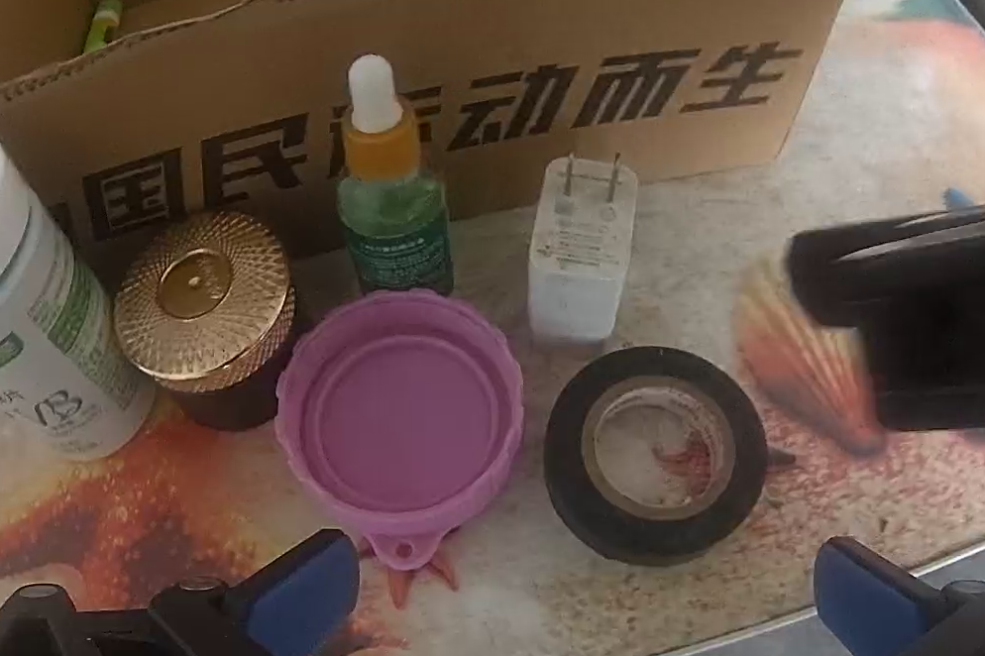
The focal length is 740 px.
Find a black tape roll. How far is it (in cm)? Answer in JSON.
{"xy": [630, 530], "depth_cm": 19.7}
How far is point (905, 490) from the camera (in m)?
0.22
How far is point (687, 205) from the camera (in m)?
0.27
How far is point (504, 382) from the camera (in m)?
0.20
